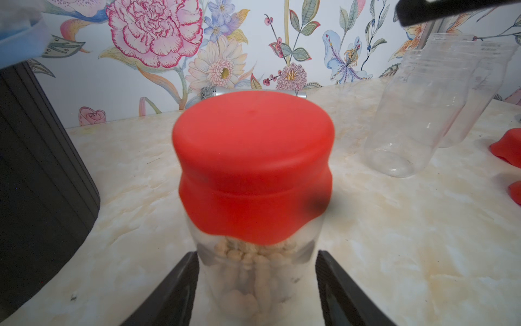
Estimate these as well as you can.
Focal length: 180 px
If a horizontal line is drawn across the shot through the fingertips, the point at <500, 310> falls below it.
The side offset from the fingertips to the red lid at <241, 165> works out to 0.5 cm to the left.
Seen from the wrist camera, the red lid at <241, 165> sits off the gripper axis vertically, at 6.4 cm up.
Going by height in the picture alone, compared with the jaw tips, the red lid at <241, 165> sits higher.
